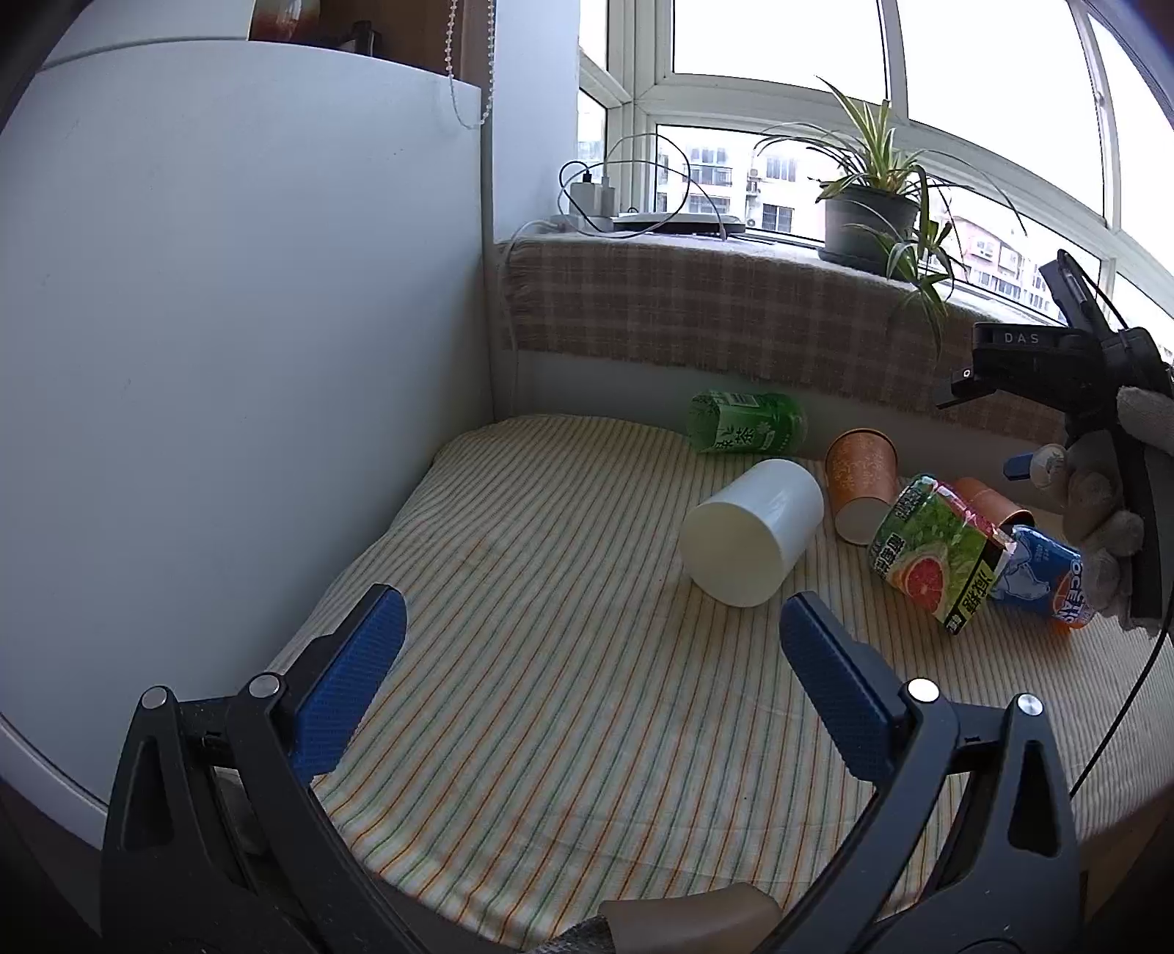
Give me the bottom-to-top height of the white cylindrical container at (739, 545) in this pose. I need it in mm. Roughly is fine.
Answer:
Its top is 69 mm up.
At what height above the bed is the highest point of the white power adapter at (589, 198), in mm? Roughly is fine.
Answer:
Its top is 259 mm up.
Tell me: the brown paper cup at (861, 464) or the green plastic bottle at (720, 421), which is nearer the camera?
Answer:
Should be the brown paper cup.
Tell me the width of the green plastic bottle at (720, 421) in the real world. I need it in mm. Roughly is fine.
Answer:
That'd be about 56 mm.
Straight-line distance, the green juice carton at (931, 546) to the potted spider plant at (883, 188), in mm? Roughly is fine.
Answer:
It comes to 463 mm.
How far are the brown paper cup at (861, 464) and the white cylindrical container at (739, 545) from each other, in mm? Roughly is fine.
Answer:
152 mm or so.
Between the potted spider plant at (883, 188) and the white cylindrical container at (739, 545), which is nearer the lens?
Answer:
That would be the white cylindrical container.
